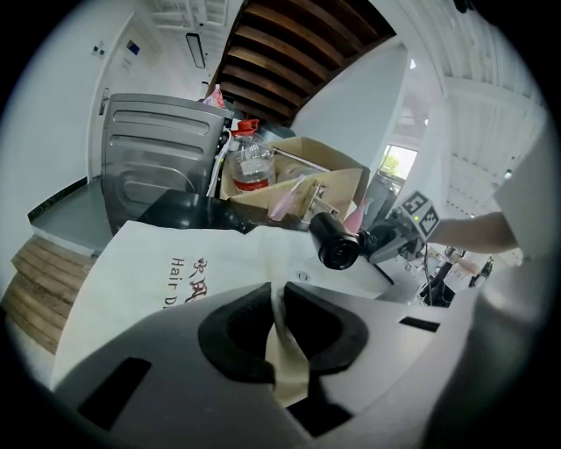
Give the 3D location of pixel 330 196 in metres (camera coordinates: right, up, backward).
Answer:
(0.230, 0.104, -0.548)

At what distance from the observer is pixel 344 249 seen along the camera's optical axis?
0.20 m

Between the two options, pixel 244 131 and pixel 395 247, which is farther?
pixel 244 131

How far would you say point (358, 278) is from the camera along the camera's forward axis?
1.111 feet

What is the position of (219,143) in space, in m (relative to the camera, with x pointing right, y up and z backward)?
(-0.225, 0.297, -0.440)

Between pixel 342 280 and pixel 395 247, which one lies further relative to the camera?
pixel 342 280

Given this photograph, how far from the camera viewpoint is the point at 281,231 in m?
0.41

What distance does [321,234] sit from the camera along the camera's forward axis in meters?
0.21

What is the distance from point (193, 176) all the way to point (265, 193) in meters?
0.29

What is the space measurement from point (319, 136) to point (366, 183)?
1.23 meters

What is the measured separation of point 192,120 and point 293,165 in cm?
59.3

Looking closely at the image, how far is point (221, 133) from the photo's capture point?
415 millimetres

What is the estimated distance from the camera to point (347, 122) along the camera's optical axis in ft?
3.41

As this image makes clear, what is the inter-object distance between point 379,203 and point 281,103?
6.444ft

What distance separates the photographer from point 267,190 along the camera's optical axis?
0.45 meters

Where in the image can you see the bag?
(159, 263)

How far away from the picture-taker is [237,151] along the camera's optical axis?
0.55 meters

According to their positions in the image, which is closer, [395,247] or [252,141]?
[395,247]

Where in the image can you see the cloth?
(285,354)
